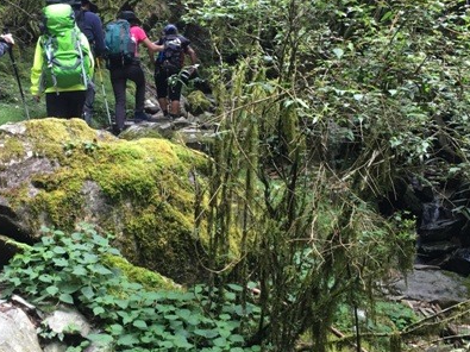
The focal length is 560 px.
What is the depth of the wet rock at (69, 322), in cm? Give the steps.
Endpoints: (41, 323), (89, 323)
Actual span ≈ 38.3 cm
Span in the image = 89 − 41 = 48 px
Distance = focal length × actual span ÷ span in the image = 560 × 38.3 ÷ 48 = 446.8 cm
